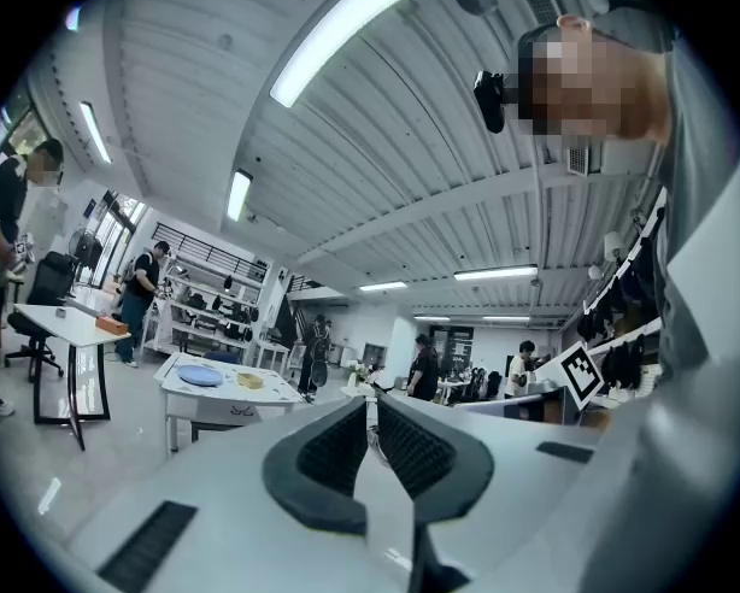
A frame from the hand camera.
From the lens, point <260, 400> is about 0.75m away.
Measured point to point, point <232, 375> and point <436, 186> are 2.45m apart.
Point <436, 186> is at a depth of 1.74m.
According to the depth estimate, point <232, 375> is 0.92m from the camera.
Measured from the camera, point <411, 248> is 2.99m away.
